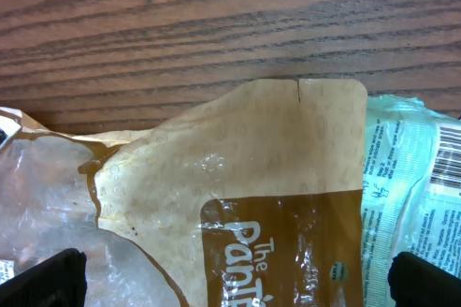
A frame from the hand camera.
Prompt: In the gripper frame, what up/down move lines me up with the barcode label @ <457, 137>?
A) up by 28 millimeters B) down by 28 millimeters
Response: A) up by 28 millimeters

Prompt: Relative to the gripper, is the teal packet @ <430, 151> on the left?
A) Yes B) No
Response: B) No

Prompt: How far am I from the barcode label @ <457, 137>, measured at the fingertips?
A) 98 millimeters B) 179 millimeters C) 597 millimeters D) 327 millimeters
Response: A) 98 millimeters

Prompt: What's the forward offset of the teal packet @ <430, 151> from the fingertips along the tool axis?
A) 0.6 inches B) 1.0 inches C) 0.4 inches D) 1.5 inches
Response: D) 1.5 inches

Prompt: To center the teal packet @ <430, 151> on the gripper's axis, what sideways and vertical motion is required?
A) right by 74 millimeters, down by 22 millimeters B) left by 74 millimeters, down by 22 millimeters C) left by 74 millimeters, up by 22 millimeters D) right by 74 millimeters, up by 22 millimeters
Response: D) right by 74 millimeters, up by 22 millimeters

